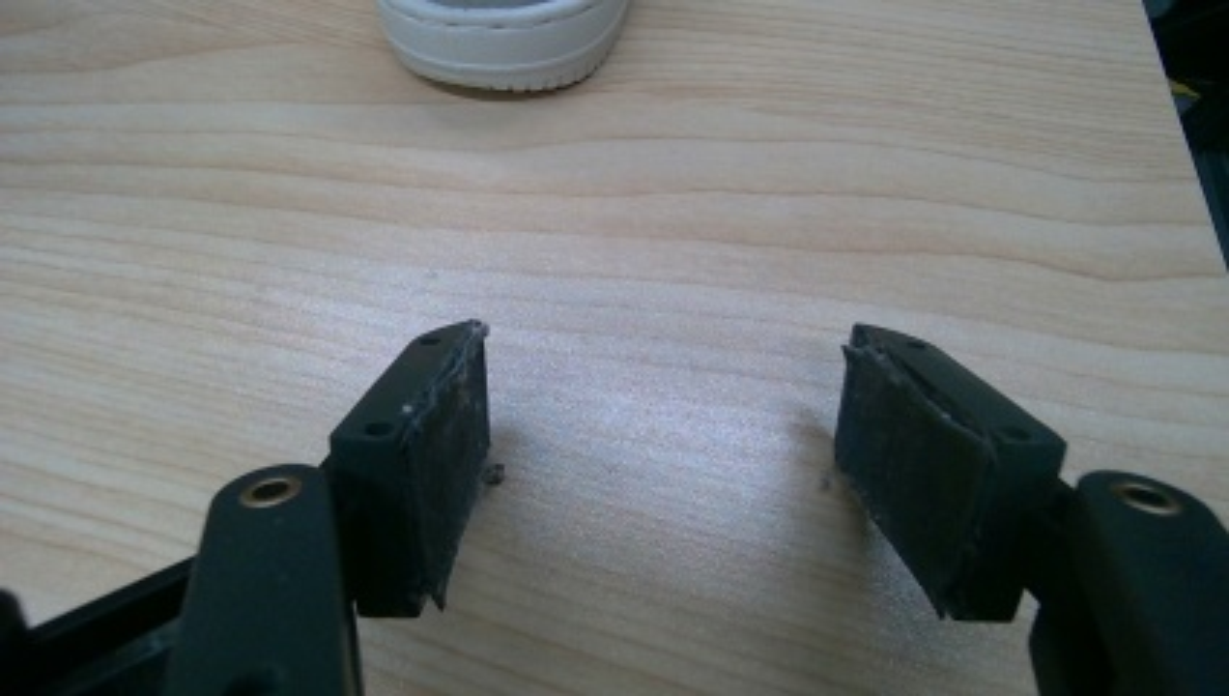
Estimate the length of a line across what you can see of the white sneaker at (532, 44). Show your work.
Physical span ≈ 5.1 cm
Edges: (392, 44), (613, 44)
Apparent span = 613 - 392 = 221 px
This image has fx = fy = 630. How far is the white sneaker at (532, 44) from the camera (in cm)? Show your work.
Depth = focal length · physical span / apparent span = 630 · 5.1 / 221 = 14.5 cm
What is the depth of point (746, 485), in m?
0.104
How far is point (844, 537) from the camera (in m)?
0.100
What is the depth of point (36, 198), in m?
0.133
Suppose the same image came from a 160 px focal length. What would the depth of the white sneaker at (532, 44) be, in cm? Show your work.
Depth = focal length · physical span / apparent span = 160 · 5.1 / 221 = 3.7 cm
